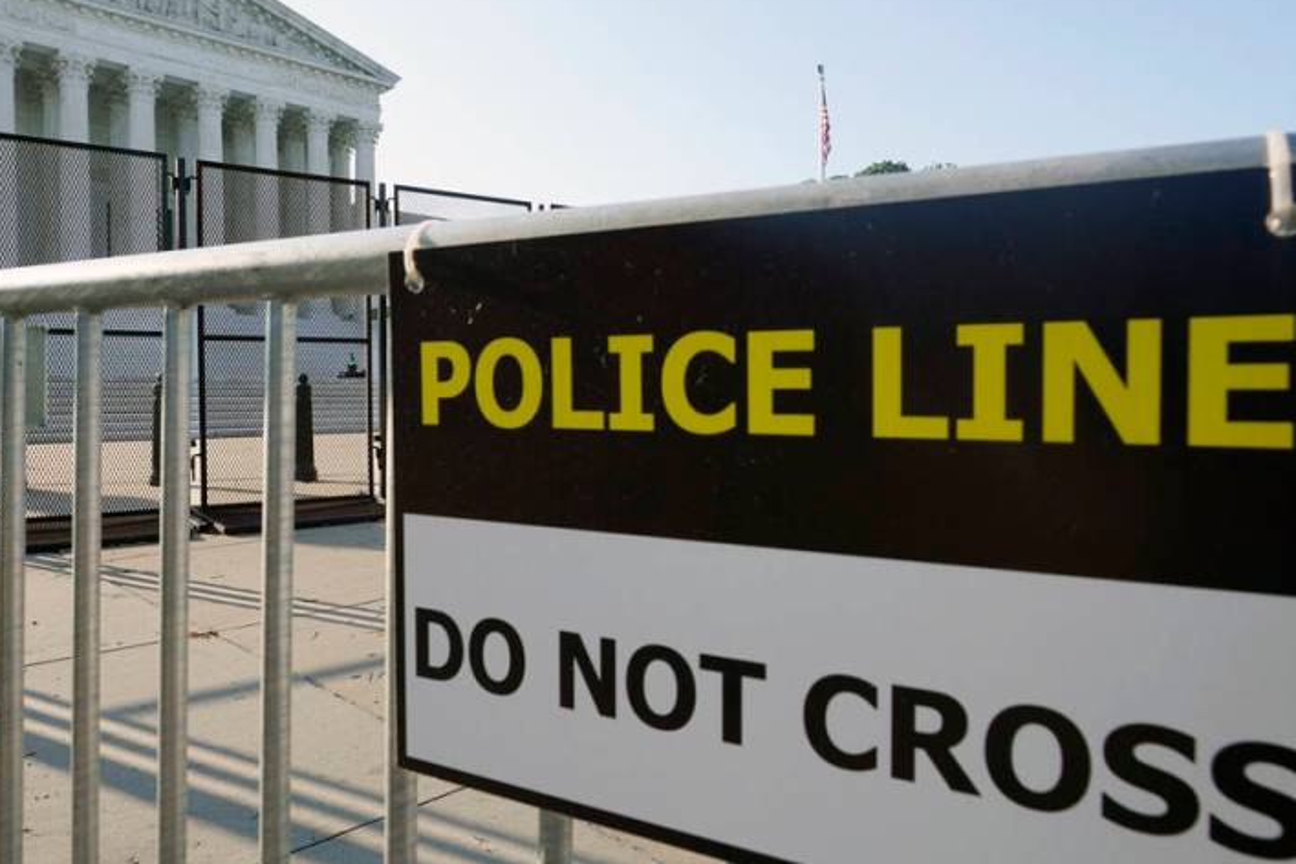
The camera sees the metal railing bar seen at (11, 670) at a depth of 58 in.
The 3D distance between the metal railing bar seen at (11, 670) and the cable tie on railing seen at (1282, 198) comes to 52 in.
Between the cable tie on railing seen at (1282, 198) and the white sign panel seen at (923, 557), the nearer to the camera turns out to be the cable tie on railing.
